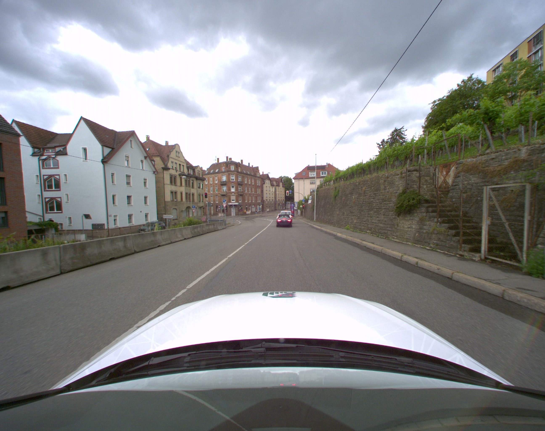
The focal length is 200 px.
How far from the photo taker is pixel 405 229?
8.98 meters

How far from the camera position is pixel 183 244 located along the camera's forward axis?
1111cm

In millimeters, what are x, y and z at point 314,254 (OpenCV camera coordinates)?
(1381, 1448, 7483)

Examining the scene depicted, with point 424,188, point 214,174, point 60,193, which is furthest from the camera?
point 214,174

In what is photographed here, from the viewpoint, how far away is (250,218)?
55320 mm

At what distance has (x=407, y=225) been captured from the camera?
350 inches

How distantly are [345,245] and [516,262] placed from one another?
226 inches

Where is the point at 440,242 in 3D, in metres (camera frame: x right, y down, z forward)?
(5.59, 0.94, 6.96)

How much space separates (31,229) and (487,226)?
36085 millimetres

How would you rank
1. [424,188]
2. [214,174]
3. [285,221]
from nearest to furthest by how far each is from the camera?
[424,188]
[285,221]
[214,174]

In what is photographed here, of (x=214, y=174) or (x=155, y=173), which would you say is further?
(x=214, y=174)

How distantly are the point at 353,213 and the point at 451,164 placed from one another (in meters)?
7.59

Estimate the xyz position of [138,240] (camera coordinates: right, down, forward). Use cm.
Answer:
(-640, 117, 949)

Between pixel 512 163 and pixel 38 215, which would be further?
pixel 38 215

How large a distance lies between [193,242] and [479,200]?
42.3 feet

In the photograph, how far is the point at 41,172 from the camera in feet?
85.7

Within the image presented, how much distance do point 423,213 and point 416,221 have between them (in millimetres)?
526

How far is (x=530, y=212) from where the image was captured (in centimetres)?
455

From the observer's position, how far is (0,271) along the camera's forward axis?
15.6 ft

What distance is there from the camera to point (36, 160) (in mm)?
26047

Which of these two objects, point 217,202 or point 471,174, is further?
point 217,202

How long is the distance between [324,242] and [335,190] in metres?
13.2

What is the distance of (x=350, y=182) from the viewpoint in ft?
58.6
